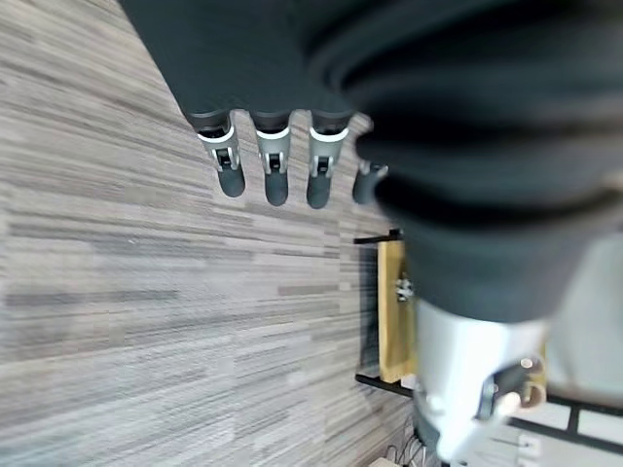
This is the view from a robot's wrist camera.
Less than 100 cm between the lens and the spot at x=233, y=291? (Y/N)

Y.

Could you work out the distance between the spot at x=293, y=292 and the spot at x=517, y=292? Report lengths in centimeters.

85.2 cm.

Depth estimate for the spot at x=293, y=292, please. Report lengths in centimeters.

91.5 cm.

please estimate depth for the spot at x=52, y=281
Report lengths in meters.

0.511 m.

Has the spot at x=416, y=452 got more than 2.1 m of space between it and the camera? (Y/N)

N.

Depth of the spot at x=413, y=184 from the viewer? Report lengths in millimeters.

69 mm.

